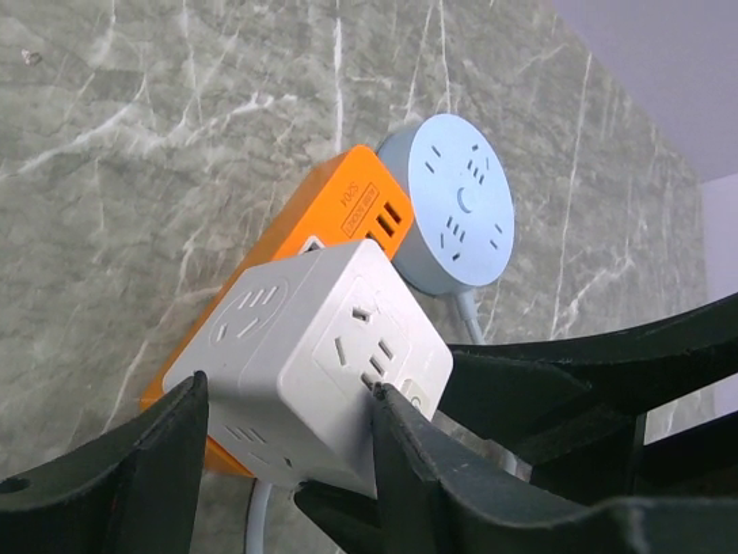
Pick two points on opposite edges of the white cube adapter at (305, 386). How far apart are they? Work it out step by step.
True size ≈ 7.9 cm
Edge pixels: (245, 466), (394, 270)
Size in the image = √((394 - 245)² + (466 - 270)²) = 246 px
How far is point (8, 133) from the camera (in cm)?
18.4
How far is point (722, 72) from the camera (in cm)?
53.7
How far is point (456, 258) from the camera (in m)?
0.29
